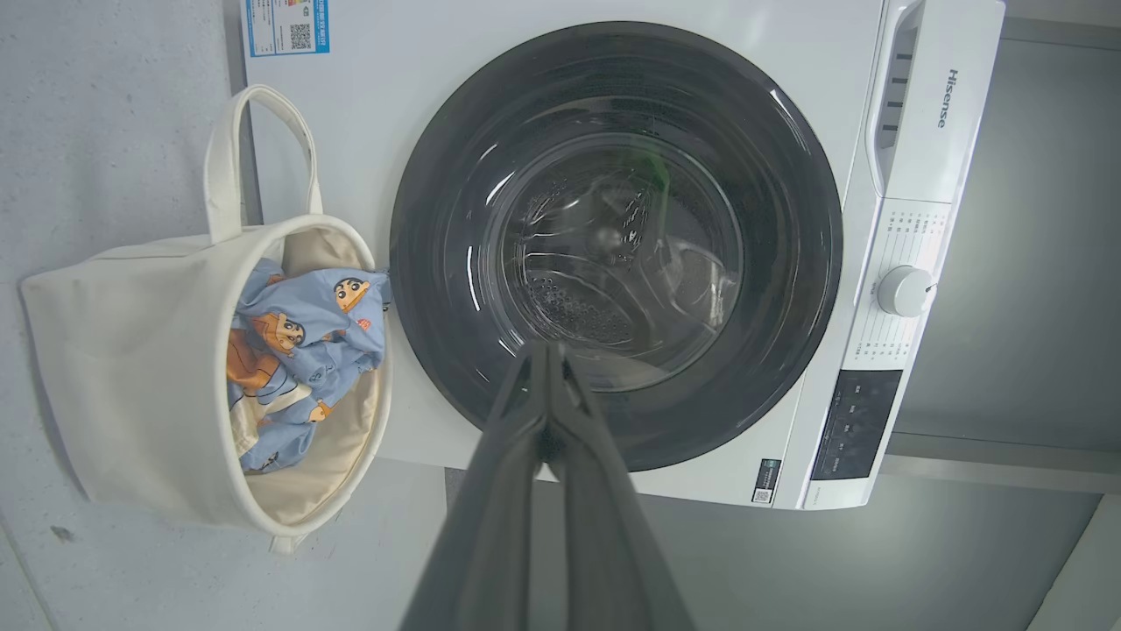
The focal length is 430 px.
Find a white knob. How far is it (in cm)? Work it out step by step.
Pixel: (905, 294)
Opposite edges: (880, 283), (933, 299)
Apparent span = √((933 − 880)² + (299 − 283)²) = 55 px
Physical span ≈ 6.5 cm
Depth = focal length × physical span ÷ apparent span = 430 × 6.5 ÷ 55 = 50.8 cm
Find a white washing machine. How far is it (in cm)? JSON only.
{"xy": [644, 180], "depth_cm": 53.0}
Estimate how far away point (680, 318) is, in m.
0.56
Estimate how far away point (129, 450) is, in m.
0.36
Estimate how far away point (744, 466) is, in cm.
59.9
